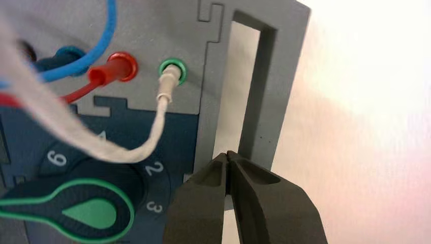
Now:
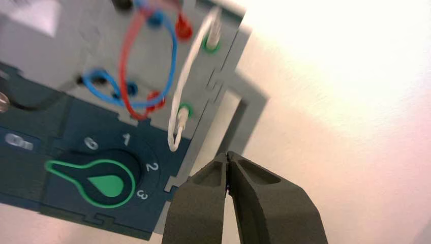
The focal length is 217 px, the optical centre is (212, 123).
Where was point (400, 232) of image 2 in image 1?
out of view
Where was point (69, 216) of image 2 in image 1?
out of view
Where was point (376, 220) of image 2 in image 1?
out of view
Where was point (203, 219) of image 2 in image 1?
on the gripper
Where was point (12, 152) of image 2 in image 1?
out of view
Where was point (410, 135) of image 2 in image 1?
out of view
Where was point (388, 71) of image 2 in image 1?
out of view
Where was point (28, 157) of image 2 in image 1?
out of view
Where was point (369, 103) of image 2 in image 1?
out of view
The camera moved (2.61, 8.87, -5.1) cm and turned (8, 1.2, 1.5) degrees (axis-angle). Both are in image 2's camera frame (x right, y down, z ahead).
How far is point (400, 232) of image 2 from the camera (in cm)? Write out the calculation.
Match in image 1: out of view, so can't triangulate
Depth: about 25.0 cm
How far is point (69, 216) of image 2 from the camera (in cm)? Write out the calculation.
Match in image 1: out of view, so can't triangulate
Depth: about 19.5 cm
